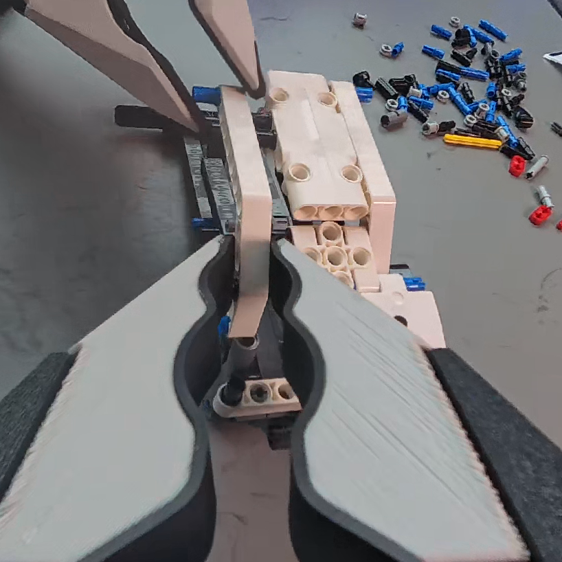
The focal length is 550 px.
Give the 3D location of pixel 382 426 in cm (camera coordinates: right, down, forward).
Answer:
(1.5, 2.2, 8.1)

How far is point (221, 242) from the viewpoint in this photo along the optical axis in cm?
13.7

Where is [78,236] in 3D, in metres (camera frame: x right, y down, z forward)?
(-0.088, -0.018, 0.237)

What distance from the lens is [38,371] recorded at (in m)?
0.089

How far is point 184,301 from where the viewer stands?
10.7 cm

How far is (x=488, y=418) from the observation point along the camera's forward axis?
8.4 cm

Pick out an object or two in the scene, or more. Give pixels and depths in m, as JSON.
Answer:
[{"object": "model", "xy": [332, 182], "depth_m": 0.164}]

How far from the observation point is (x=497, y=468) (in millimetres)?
75

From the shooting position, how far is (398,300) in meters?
0.157

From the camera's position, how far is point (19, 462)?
7.3 centimetres

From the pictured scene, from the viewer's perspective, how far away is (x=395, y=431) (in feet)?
0.264
